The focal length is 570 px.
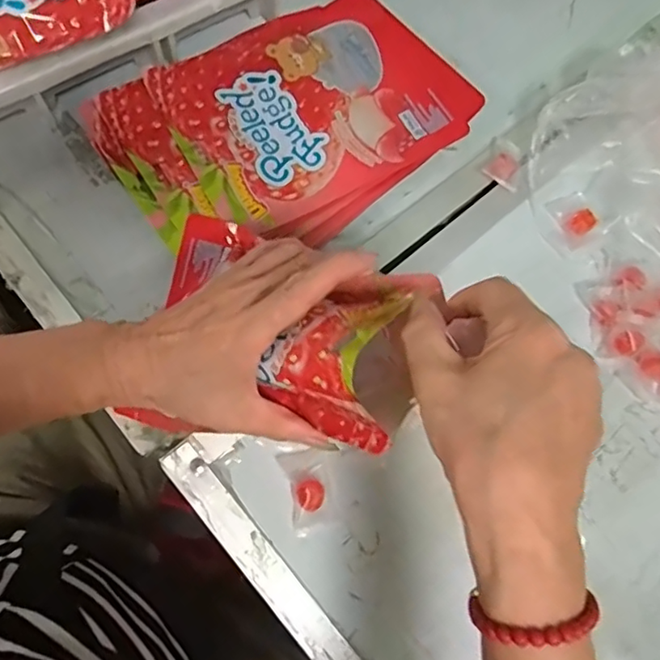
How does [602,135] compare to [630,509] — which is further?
[602,135]

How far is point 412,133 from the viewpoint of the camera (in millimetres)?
465

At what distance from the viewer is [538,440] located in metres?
0.21

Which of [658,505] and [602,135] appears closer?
[658,505]

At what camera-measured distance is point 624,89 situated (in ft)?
1.41

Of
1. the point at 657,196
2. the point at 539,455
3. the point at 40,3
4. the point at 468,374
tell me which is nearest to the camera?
the point at 539,455

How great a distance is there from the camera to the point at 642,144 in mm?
490

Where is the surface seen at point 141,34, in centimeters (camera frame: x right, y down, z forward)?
(-13.5, -21.1, 40.6)

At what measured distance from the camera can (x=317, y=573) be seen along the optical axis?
15.05 inches

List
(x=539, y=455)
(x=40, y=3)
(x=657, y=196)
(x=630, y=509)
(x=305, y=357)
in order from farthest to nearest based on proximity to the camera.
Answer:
(x=657, y=196)
(x=630, y=509)
(x=40, y=3)
(x=305, y=357)
(x=539, y=455)

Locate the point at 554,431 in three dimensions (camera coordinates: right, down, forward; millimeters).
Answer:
(83, 38, 211)

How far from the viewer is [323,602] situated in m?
0.38

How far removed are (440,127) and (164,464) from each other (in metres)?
0.34

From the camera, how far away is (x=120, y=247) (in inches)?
16.72

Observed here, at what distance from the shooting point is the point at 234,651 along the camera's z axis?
503 mm

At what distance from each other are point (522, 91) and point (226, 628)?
55.7 centimetres

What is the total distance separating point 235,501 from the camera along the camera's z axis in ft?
1.29

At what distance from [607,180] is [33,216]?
1.535 feet

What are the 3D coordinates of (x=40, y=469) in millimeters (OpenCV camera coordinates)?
(-242, 116, 475)

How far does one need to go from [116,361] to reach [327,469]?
16.9cm

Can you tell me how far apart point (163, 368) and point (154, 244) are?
16.4cm

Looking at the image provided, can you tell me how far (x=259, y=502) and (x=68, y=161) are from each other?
0.30m

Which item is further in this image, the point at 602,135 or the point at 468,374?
the point at 602,135
